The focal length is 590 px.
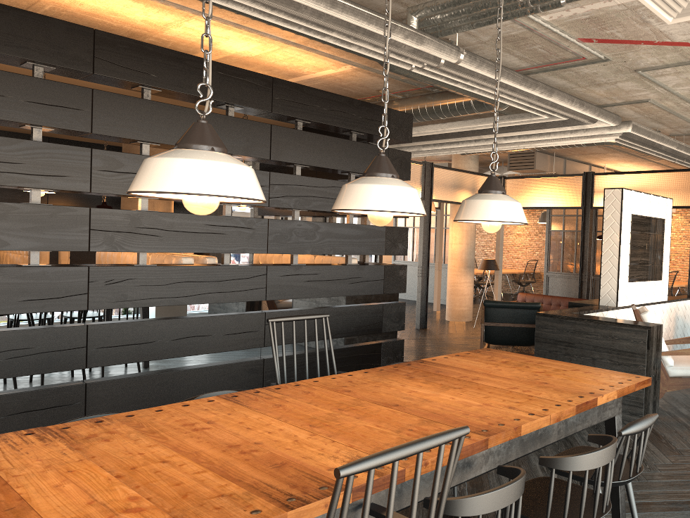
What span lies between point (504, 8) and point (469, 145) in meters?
4.01

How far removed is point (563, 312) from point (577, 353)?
522mm

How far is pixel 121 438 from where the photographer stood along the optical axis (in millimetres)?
2179

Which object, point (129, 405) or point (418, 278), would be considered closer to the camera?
point (129, 405)

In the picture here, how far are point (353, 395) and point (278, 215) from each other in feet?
16.9

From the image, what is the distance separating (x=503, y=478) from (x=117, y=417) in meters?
2.18

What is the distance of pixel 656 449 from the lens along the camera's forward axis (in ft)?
12.4

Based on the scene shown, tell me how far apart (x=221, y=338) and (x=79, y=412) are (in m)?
0.98

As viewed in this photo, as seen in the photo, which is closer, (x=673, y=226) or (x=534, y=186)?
(x=534, y=186)

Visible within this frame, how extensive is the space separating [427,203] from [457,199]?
0.73 m

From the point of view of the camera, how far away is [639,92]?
5493mm

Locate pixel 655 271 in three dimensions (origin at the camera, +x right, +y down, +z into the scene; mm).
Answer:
(3583, 147, 6270)

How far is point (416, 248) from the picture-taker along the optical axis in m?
14.4

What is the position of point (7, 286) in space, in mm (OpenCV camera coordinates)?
(-1918, 164, 4338)

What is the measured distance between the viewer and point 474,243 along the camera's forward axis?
10.7m

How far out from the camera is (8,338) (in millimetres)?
4357

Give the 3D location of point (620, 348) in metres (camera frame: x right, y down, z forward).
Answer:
(2.25, 0.76, 4.51)

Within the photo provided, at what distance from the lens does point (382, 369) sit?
10.2 ft

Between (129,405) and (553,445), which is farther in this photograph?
(129,405)

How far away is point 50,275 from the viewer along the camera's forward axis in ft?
14.6

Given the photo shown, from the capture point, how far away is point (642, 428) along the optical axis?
2236mm

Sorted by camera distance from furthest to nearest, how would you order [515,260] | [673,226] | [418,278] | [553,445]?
[515,260], [673,226], [418,278], [553,445]

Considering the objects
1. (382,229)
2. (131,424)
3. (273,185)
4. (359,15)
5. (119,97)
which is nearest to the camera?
(131,424)
